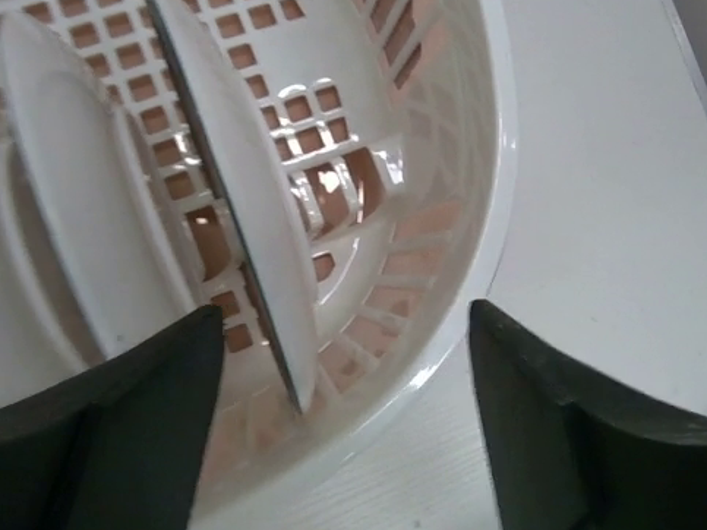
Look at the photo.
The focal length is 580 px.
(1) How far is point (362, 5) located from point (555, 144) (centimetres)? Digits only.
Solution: 16.7
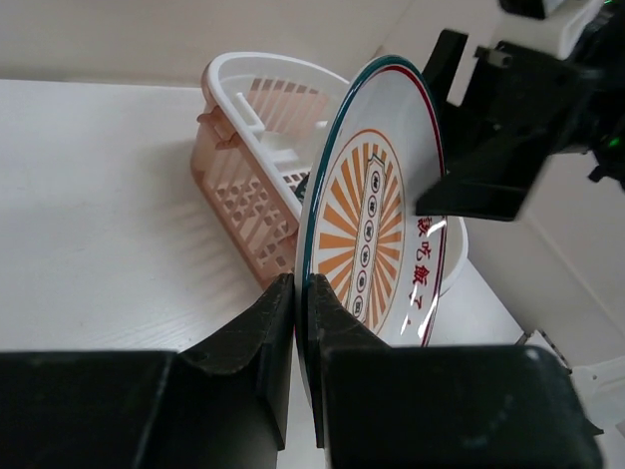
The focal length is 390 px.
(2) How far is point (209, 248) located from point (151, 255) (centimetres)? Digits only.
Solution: 7.7
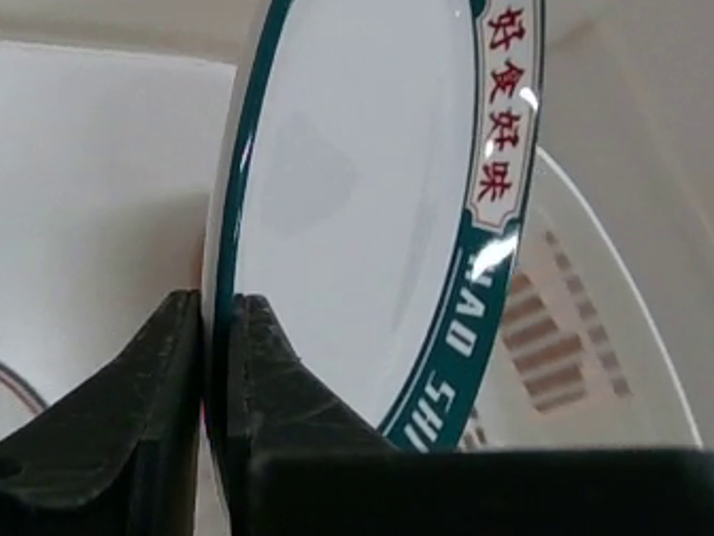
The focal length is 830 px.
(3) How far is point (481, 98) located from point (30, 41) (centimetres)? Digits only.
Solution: 43.2
